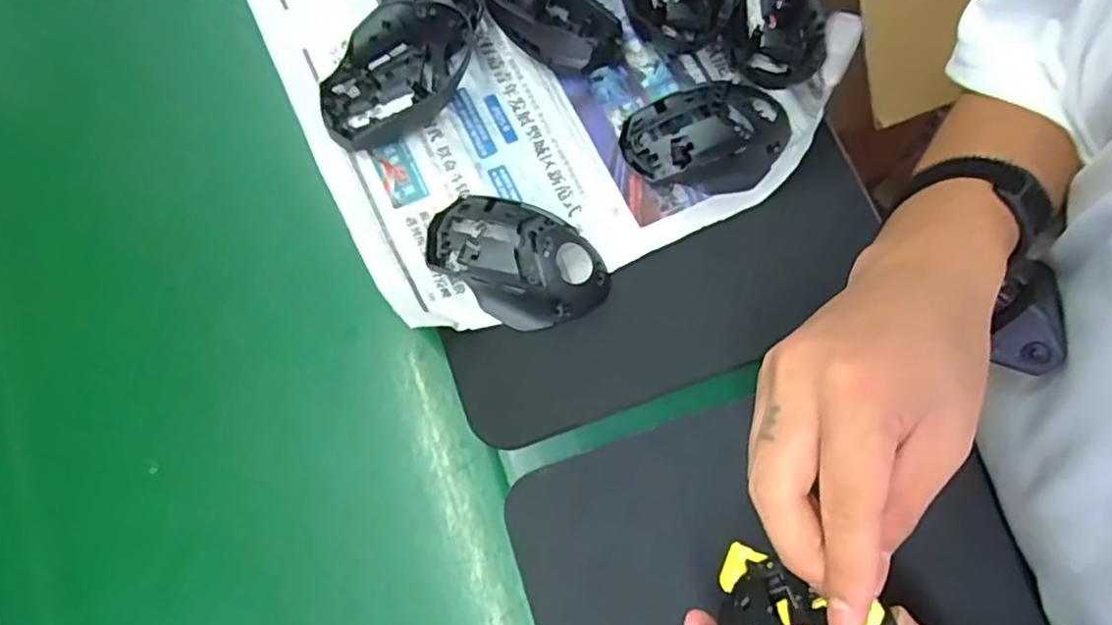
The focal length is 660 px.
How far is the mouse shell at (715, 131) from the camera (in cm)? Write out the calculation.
Endpoints: (618, 138), (790, 138)
Physical span ≈ 11.4 cm
Span in pixels = 790 - 618 = 172 px
Distance = focal length · physical span / span in pixels = 660 · 11.4 / 172 = 43.7 cm
